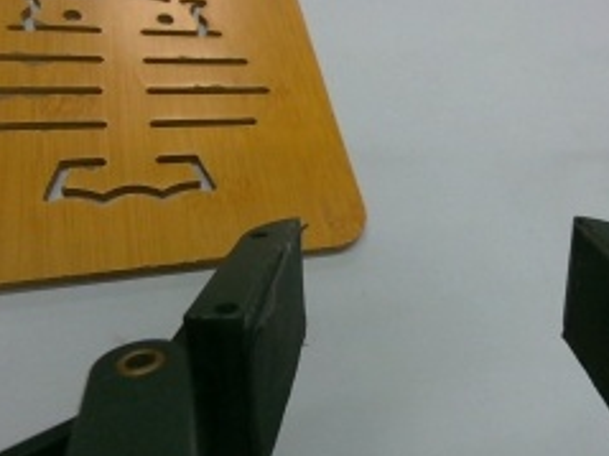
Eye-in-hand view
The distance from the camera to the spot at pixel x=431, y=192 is twenty centimetres.
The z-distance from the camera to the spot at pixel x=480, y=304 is eighteen centimetres.
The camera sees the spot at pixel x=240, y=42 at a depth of twenty-two centimetres.
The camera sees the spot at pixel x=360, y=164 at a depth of twenty centimetres.
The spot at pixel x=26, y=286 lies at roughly sixteen centimetres from the camera.
